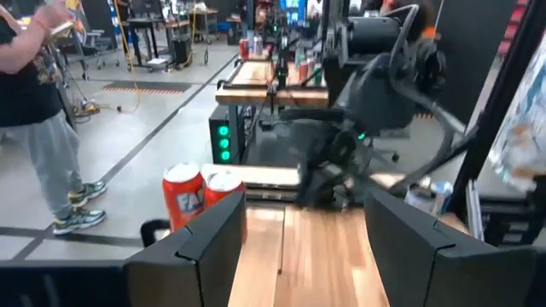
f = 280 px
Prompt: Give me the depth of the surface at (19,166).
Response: 2521 mm

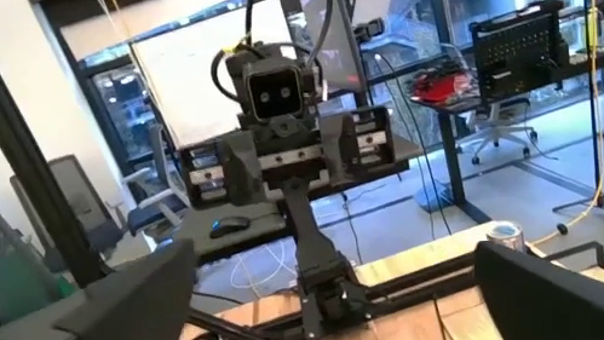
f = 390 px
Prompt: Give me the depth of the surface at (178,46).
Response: 3141 mm

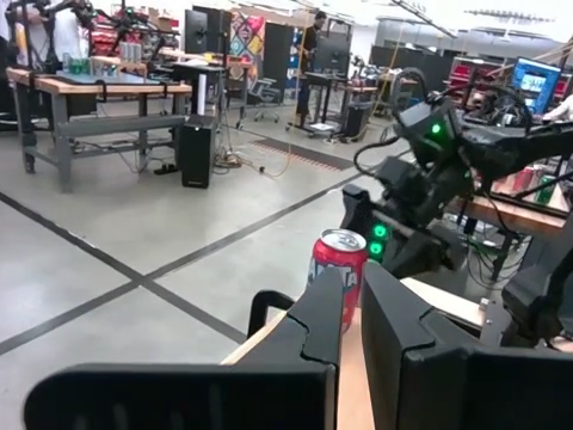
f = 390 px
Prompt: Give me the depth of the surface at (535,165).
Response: 1828 mm

